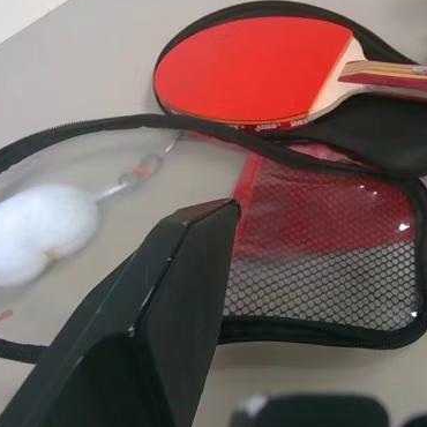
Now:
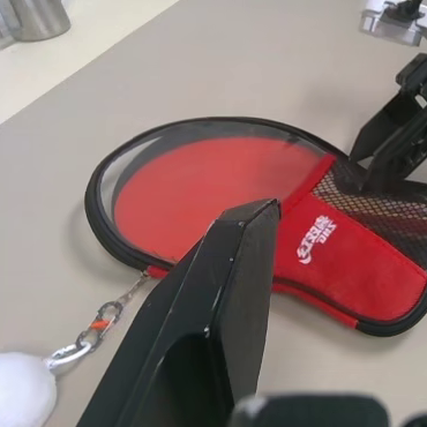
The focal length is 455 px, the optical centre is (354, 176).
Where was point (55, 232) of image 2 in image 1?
[108, 97]
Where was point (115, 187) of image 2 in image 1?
[162, 58]
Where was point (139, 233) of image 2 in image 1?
[181, 98]
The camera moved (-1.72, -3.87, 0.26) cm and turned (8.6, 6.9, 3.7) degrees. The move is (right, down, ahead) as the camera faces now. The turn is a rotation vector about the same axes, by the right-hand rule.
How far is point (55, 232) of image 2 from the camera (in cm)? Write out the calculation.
Same point in image 1: (108, 97)
Lens distortion: too large to triangulate
Depth ≈ 33.8 cm
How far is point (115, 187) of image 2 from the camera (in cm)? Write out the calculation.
Same point in image 1: (162, 58)
Lens distortion: small
Corrected for the turn = (162, 58) rotated by (-8.6, -6.9, -3.7) degrees = (94, 138)
Disparity in y = 138 - 187 = -49 px
Pixels from centre = 138 - 176 = -38 px
Depth = (focal length · move down - pixels from centre · move ahead) / disparity = (455 · (-3.87) - (-38) · 0.26) / (-49) = (-1760.85 - (-9.88)) / (-49) = -1750.97 / (-49) = 35.7 cm
